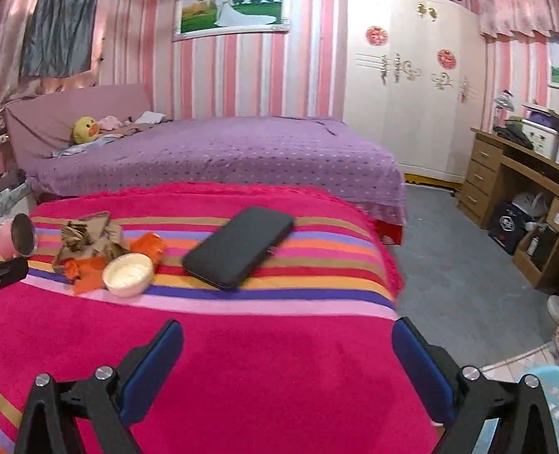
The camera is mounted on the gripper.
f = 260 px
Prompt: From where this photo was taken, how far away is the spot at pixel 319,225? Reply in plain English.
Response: In camera coordinates, the spot at pixel 319,225 has a depth of 36.0 cm.

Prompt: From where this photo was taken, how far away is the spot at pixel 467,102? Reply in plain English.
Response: In camera coordinates, the spot at pixel 467,102 has a depth of 185.2 cm.

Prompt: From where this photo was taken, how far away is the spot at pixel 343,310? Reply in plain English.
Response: In camera coordinates, the spot at pixel 343,310 has a depth of 22.8 cm.

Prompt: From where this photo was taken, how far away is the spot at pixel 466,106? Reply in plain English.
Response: In camera coordinates, the spot at pixel 466,106 has a depth of 187.1 cm.

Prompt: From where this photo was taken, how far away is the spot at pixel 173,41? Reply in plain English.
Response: In camera coordinates, the spot at pixel 173,41 has a depth of 221.7 cm.

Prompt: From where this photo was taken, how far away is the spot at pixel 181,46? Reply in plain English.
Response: In camera coordinates, the spot at pixel 181,46 has a depth of 226.1 cm.

